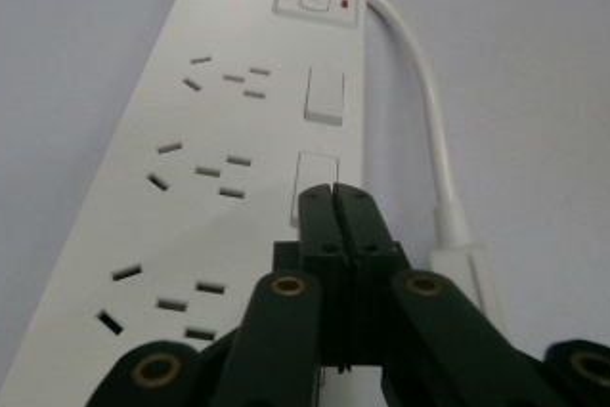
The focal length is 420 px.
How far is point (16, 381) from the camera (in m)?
0.098
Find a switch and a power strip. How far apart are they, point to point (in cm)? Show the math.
Switch: pixel (326, 77), depth ≈ 16.4 cm
Power strip: pixel (239, 132), depth ≈ 14.5 cm
Gap in the image plane ≈ 4.0 cm
Depth gap = 16.4 - 14.5 = 1.9 cm
Straight-line distance = sqrt(gap in the image plane^2 + depth gap^2) = sqrt(4.0^2 + 1.9^2) = 4.4 cm
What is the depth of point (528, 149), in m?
0.193
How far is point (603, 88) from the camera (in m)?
0.224
